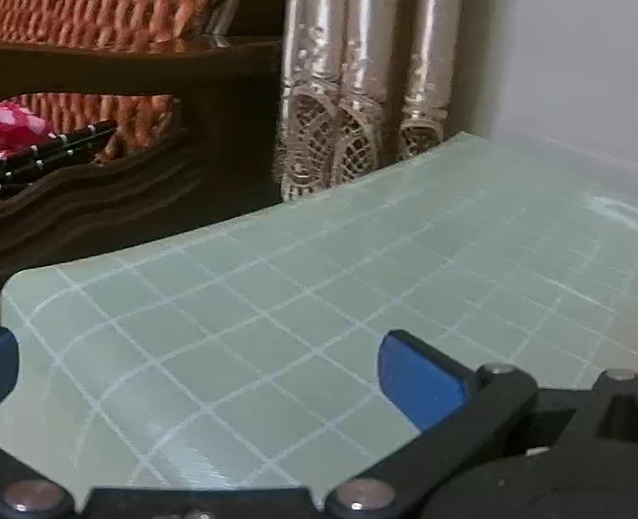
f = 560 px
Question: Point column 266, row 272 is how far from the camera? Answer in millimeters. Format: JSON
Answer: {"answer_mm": 326}

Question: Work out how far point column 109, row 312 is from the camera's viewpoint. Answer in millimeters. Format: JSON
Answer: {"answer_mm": 267}

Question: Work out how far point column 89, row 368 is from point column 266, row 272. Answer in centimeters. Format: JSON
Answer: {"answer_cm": 12.4}

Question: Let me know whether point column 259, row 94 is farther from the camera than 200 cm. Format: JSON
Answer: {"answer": false}

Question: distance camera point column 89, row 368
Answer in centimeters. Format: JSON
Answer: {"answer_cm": 23.4}

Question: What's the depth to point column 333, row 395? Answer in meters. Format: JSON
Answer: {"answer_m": 0.243}

